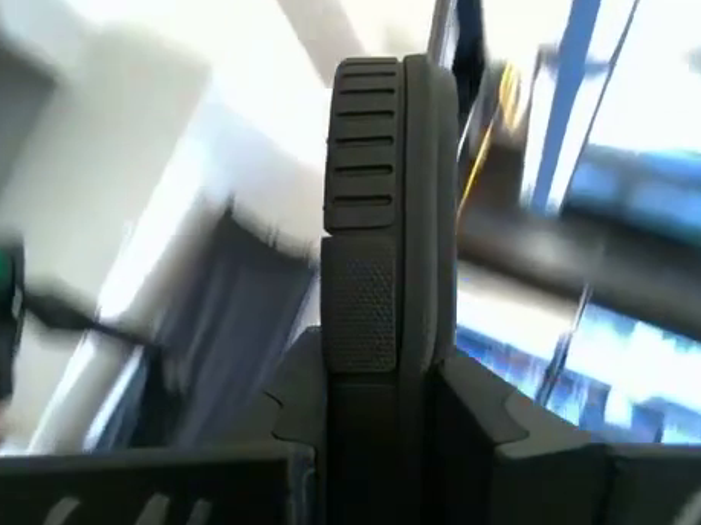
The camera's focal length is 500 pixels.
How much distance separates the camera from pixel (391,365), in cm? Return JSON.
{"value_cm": 8}

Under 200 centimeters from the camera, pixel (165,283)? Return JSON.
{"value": false}

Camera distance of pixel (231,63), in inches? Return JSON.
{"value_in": 126}

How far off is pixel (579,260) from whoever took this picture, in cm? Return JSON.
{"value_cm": 358}

